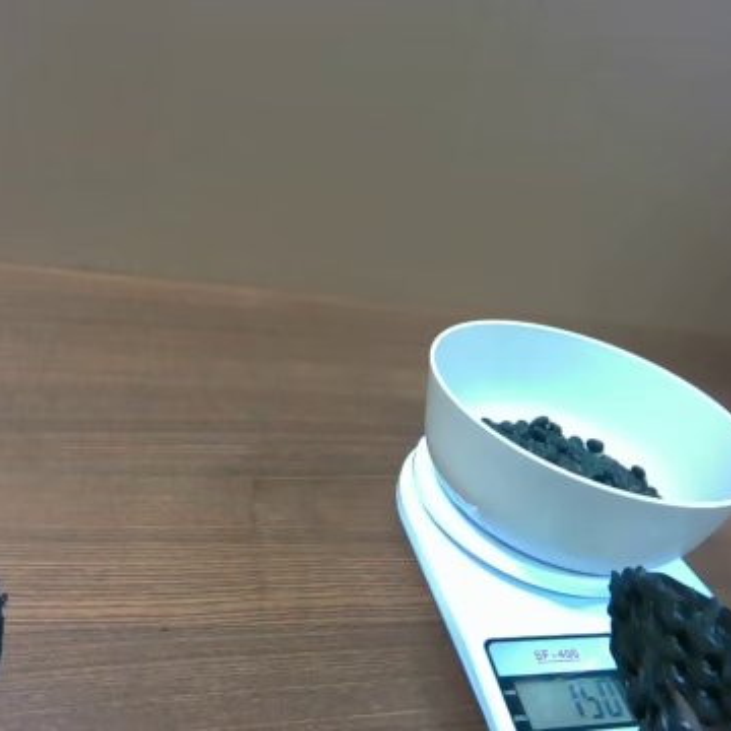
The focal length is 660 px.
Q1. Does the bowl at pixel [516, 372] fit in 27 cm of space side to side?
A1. Yes

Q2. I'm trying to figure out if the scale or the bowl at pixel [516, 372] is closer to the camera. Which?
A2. The scale

